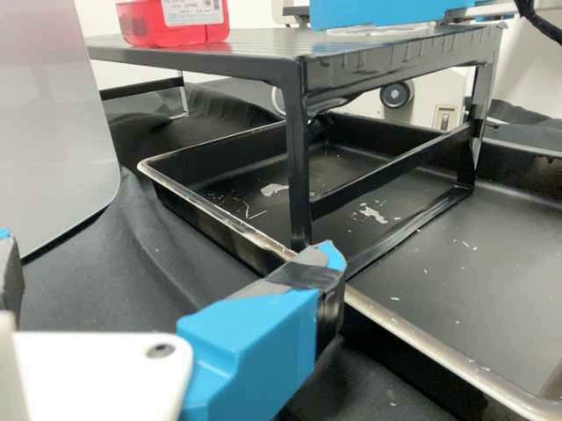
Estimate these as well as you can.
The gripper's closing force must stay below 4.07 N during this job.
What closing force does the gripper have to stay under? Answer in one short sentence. The closing force must stay below 4.07 N.
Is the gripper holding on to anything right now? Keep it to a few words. Nothing clearly held
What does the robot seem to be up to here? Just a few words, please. Possibly reaching toward a tray or rack
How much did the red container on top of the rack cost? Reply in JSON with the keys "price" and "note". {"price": null, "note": "The price can't be told from the photo."}
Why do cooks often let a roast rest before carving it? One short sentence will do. Resting helps the meat keep more of its juices when it is cut.
Of the spot at <479, 274> and the spot at <528, 406>, which is a longer way from the camera? The spot at <479, 274>.
